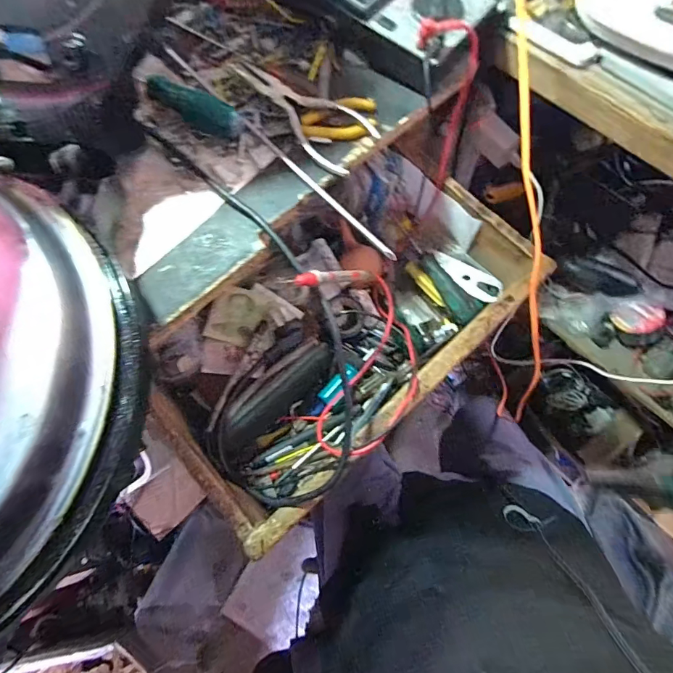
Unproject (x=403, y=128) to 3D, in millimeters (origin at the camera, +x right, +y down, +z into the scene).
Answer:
(61, -188, 399)

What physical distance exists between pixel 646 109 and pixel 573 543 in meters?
0.49

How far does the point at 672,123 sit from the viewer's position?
1.213ft

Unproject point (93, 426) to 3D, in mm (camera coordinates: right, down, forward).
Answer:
(-148, 55, 270)

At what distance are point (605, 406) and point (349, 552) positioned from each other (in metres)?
0.58

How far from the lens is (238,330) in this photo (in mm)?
478

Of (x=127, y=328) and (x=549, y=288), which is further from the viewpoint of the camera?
(x=549, y=288)

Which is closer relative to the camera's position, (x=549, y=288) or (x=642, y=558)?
(x=642, y=558)

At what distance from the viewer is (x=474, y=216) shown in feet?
1.53

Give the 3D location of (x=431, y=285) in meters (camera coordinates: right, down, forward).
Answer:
(0.112, -0.061, 0.525)

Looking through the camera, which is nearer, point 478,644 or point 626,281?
point 478,644

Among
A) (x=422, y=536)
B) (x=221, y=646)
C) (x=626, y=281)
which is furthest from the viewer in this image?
(x=221, y=646)

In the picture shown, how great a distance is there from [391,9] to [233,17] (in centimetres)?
16.4

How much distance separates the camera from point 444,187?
469 millimetres

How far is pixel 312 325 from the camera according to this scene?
1.703ft

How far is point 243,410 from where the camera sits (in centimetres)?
45.2

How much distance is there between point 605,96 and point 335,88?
242 millimetres

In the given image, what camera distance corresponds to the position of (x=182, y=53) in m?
0.43

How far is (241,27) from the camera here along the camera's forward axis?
1.446 feet

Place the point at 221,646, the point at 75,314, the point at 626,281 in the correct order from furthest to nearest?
the point at 221,646 → the point at 626,281 → the point at 75,314

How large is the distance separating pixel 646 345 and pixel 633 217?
7.75 inches

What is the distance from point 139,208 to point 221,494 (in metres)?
0.27

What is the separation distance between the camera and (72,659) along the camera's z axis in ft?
2.79
